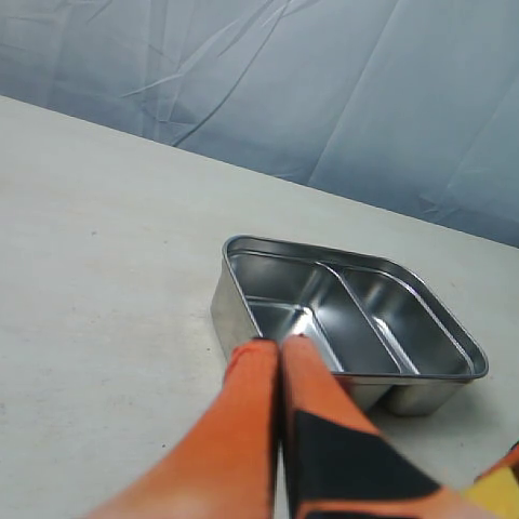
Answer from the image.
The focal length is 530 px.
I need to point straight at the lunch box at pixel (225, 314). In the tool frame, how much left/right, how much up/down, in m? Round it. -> 0.04 metres to the left, 0.13 metres down
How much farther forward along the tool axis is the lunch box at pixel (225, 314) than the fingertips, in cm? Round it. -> 27 centimetres
